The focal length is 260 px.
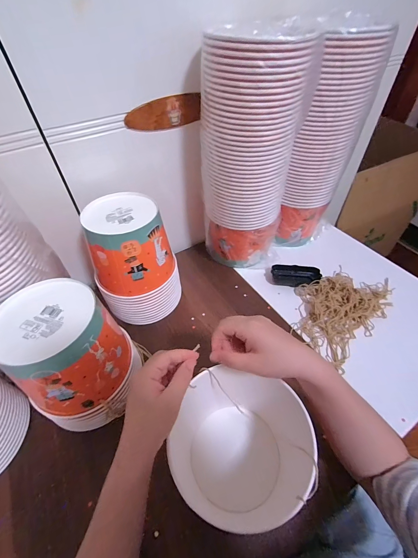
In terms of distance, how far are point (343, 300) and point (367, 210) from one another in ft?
2.879

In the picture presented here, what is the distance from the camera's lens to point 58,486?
0.381m

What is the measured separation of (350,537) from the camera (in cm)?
42.4

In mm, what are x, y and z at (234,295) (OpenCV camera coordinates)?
(57, 38, 597)

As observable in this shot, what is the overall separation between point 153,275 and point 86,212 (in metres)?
0.154

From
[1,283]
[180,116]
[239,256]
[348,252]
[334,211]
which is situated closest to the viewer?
[1,283]

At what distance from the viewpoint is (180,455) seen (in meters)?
0.382

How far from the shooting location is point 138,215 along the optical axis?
0.455 metres

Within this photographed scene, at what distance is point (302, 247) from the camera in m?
0.705

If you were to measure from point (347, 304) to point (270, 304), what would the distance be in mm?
157

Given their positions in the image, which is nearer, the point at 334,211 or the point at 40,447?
the point at 40,447

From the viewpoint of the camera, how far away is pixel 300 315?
558mm

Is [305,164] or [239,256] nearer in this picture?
[305,164]

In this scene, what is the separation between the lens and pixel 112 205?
47.1 cm

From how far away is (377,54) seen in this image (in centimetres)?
41.5

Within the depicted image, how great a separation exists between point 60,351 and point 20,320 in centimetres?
8.3

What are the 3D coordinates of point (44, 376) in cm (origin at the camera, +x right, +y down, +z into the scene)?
(-19.0, 11.3, 30.2)

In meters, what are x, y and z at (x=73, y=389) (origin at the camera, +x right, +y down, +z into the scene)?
(-0.173, 0.141, 0.334)

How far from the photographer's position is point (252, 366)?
28.3 centimetres

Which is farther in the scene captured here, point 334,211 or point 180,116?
point 334,211

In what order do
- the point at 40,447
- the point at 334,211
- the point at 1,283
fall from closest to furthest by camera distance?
the point at 1,283, the point at 40,447, the point at 334,211

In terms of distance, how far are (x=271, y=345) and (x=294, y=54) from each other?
1.219 ft

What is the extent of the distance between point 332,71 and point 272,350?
1.459 feet
